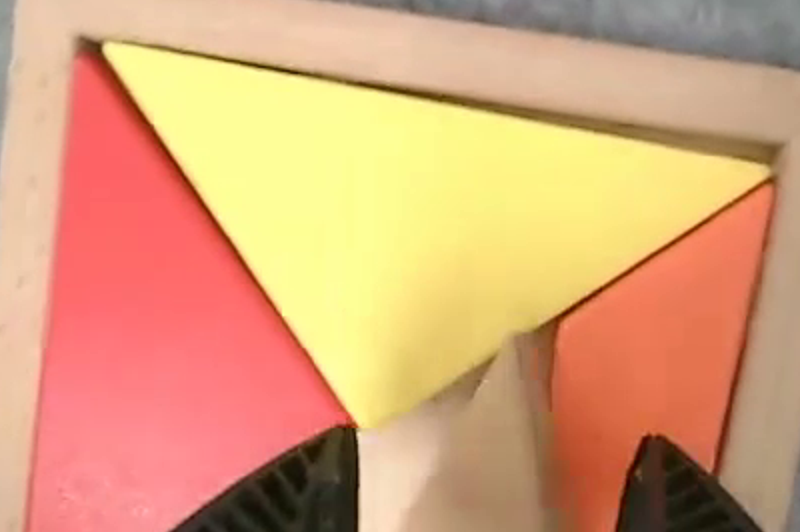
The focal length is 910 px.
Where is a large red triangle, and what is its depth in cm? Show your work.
Pixel: (161, 357)
Edges: (43, 356), (324, 386)
Span in the image = √((324 − 43)² + (386 − 356)²) = 283 px
True span ≈ 4.4 cm
Distance from the camera = focal length × true span / span in the image = 910 × 4.4 / 283 = 14.1 cm
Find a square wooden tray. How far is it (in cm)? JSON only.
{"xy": [431, 47], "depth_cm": 12.9}
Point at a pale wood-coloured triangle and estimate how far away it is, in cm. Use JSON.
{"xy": [461, 507], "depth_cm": 14.0}
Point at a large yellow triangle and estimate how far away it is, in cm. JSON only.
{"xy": [411, 227], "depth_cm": 13.2}
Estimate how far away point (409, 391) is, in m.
0.134
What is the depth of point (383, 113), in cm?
13.0
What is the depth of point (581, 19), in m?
0.136
